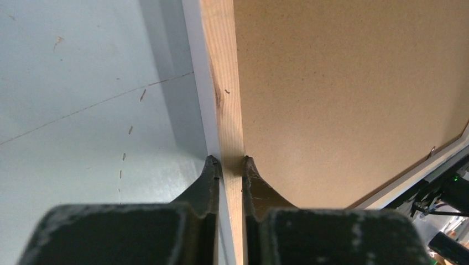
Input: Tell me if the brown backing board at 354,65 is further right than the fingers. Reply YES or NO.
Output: YES
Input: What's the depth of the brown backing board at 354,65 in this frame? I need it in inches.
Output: 7.1
